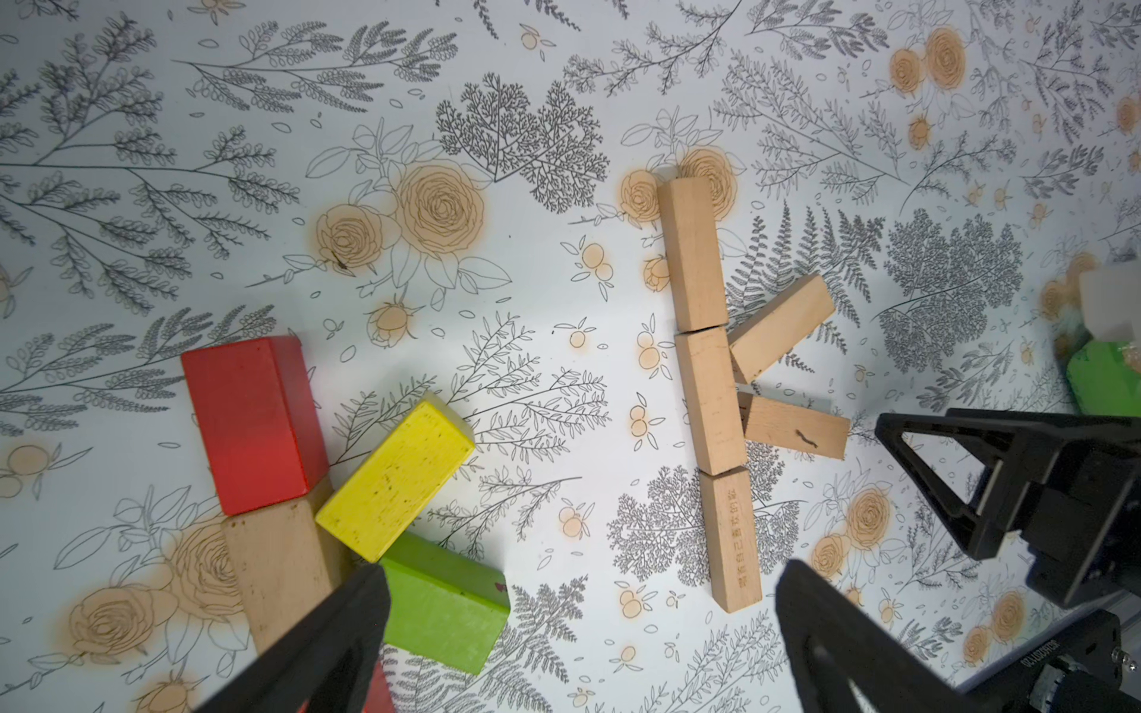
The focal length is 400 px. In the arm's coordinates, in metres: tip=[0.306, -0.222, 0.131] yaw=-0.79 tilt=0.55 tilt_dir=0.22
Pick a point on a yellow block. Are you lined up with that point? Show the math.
Yellow block: at (410, 466)
Where the gripper would land: (505, 459)
Error right in the image ≈ -0.042 m
Error up in the image ≈ 0.007 m
Image right, in the arm's axes = (cos(yaw), sin(yaw)) = (cos(-0.79), sin(-0.79)) = (0.704, -0.710)
Image up, in the arm's axes = (-sin(yaw), cos(yaw)) = (0.710, 0.704)
Move = error right * image right + error up * image up = -0.042 * (0.704, -0.710) + 0.007 * (0.710, 0.704) = (-0.025, 0.035) m
New position = tip + move = (0.306, -0.222) + (-0.025, 0.035) = (0.281, -0.187) m
Length of the move = sqrt((-0.025)^2 + 0.035^2) = 0.043 m
Lined up (within 0.02 m)? 0.043 >= 0.02, so no
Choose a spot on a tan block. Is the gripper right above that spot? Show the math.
Tan block: at (703, 347)
Where the gripper would land: (505, 459)
Error right in the image ≈ 0.104 m
Error up in the image ≈ 0.052 m
Image right, in the arm's axes = (cos(yaw), sin(yaw)) = (cos(-0.79), sin(-0.79)) = (0.704, -0.710)
Image up, in the arm's axes = (-sin(yaw), cos(yaw)) = (0.710, 0.704)
Move = error right * image right + error up * image up = 0.104 * (0.704, -0.710) + 0.052 * (0.710, 0.704) = (0.110, -0.037) m
New position = tip + move = (0.306, -0.222) + (0.110, -0.037) = (0.416, -0.259) m
Length of the move = sqrt(0.110^2 + (-0.037)^2) = 0.116 m
Lined up (within 0.02 m)? 0.116 >= 0.02, so no
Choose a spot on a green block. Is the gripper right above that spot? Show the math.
Green block: at (449, 595)
Where the gripper would land: (505, 459)
Error right in the image ≈ -0.028 m
Error up in the image ≈ -0.045 m
Image right, in the arm's axes = (cos(yaw), sin(yaw)) = (cos(-0.79), sin(-0.79)) = (0.704, -0.710)
Image up, in the arm's axes = (-sin(yaw), cos(yaw)) = (0.710, 0.704)
Move = error right * image right + error up * image up = -0.028 * (0.704, -0.710) + (-0.045) * (0.710, 0.704) = (-0.052, -0.012) m
New position = tip + move = (0.306, -0.222) + (-0.052, -0.012) = (0.254, -0.234) m
Length of the move = sqrt((-0.052)^2 + (-0.012)^2) = 0.053 m
Lined up (within 0.02 m)? 0.053 >= 0.02, so no
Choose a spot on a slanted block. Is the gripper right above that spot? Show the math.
Slanted block: at (247, 379)
Where the gripper would land: (505, 459)
Error right in the image ≈ -0.098 m
Error up in the image ≈ 0.041 m
Image right, in the arm's axes = (cos(yaw), sin(yaw)) = (cos(-0.79), sin(-0.79)) = (0.704, -0.710)
Image up, in the arm's axes = (-sin(yaw), cos(yaw)) = (0.710, 0.704)
Move = error right * image right + error up * image up = -0.098 * (0.704, -0.710) + 0.041 * (0.710, 0.704) = (-0.040, 0.098) m
New position = tip + move = (0.306, -0.222) + (-0.040, 0.098) = (0.266, -0.124) m
Length of the move = sqrt((-0.040)^2 + 0.098^2) = 0.106 m
Lined up (within 0.02 m)? 0.106 >= 0.02, so no
